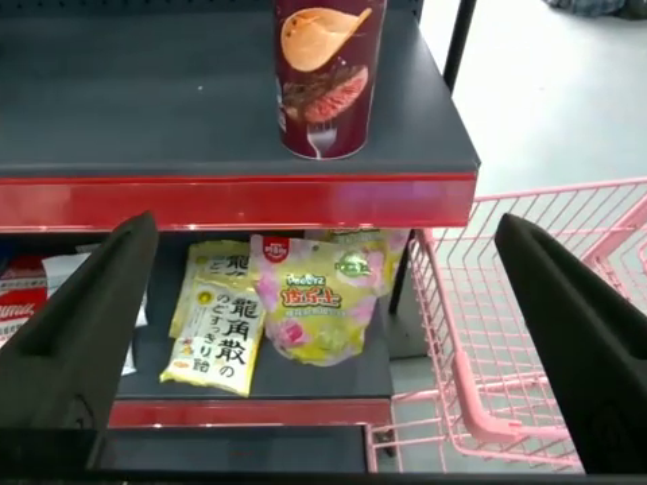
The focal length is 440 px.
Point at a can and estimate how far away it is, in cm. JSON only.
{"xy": [326, 28], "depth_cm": 24.4}
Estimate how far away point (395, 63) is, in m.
0.404
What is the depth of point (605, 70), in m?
2.201
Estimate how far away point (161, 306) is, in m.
0.724
